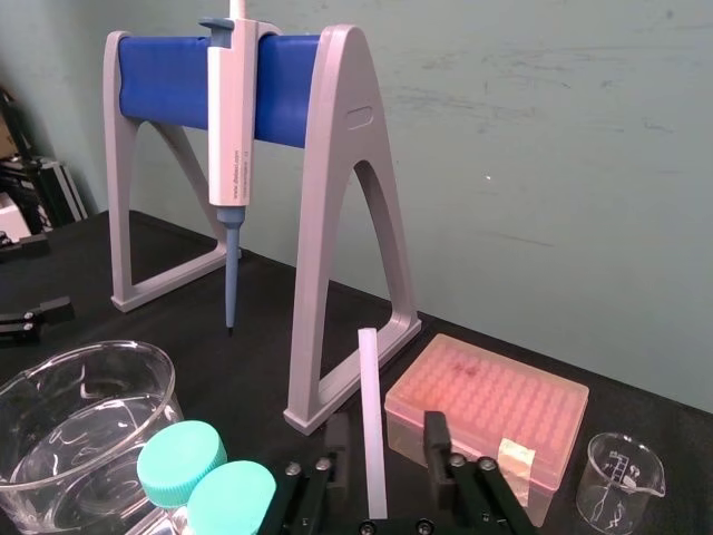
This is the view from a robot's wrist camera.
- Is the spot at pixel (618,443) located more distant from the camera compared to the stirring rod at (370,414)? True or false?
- True.
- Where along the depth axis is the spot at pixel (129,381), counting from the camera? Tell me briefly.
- About 26 centimeters.
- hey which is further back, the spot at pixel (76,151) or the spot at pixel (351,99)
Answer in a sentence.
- It's the spot at pixel (76,151).
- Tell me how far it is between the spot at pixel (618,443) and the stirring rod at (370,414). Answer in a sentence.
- The distance is about 19 centimeters.
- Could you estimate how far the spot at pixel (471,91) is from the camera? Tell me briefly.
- Roughly 60 centimeters from the viewpoint.
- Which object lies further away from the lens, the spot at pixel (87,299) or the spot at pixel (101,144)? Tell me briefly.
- The spot at pixel (101,144), by depth.
